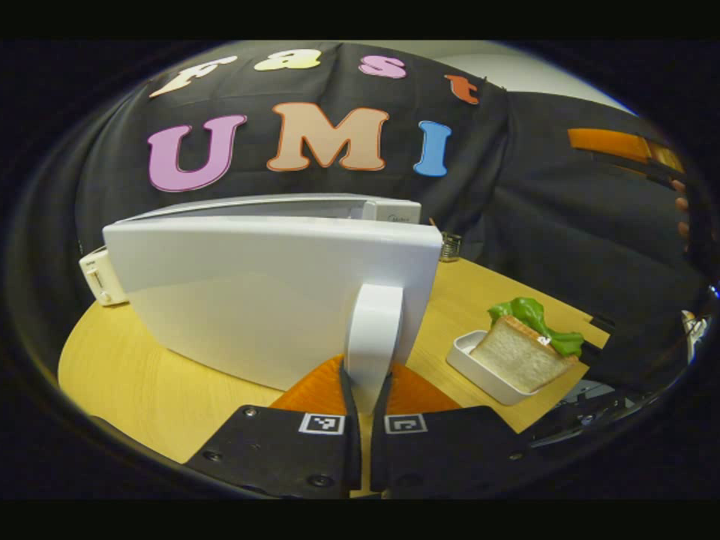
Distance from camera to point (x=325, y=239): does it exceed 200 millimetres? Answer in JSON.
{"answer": false}

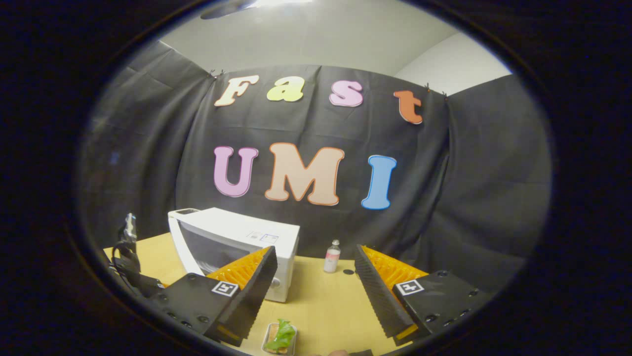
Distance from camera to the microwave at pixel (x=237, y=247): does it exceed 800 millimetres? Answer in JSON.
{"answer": false}

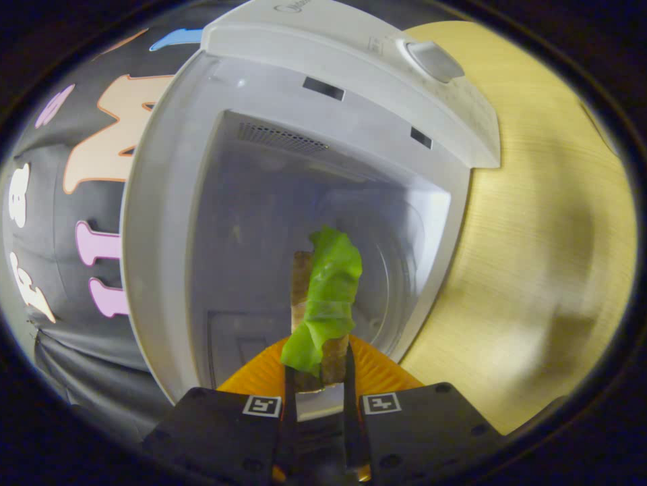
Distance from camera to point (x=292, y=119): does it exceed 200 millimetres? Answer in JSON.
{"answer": false}

